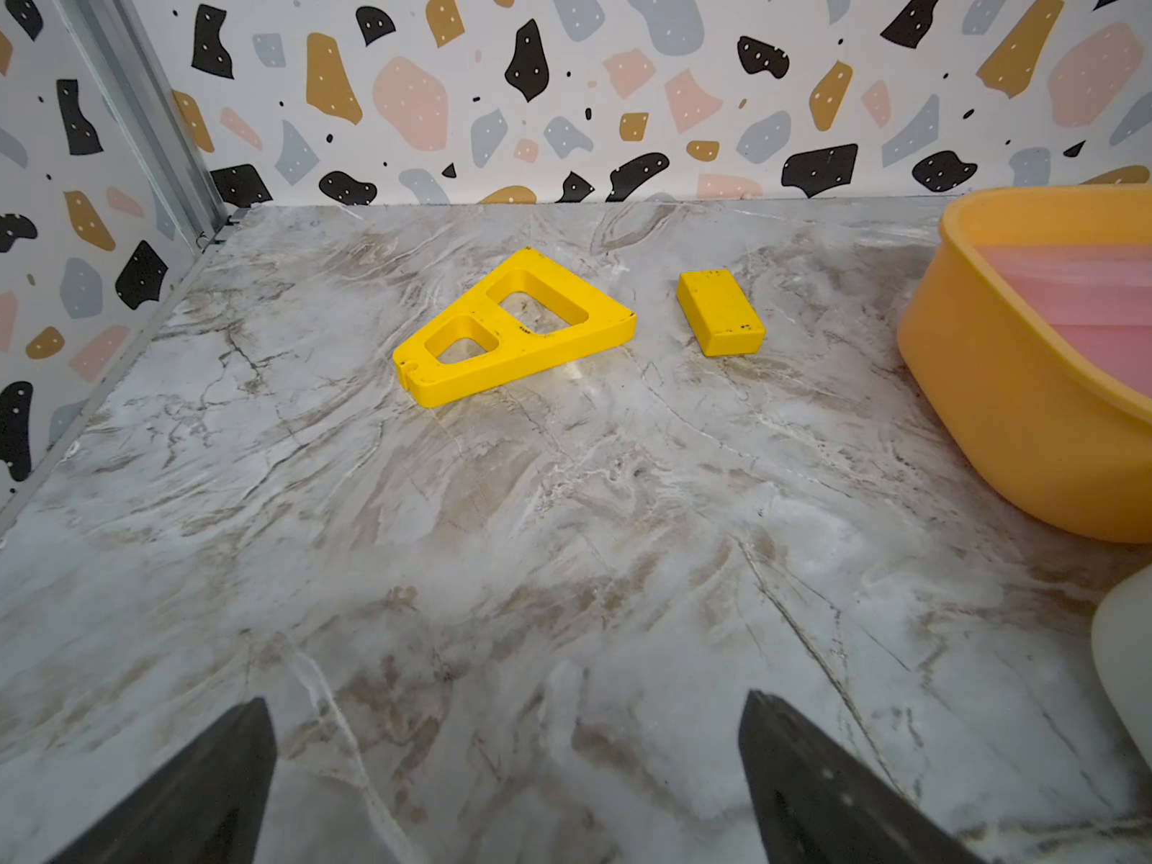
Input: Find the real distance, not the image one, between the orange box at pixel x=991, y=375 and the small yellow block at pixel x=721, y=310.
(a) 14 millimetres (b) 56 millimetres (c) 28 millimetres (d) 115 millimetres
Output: d
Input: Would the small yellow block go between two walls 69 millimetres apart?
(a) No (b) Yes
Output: b
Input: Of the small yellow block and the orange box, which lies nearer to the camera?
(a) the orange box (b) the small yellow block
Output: a
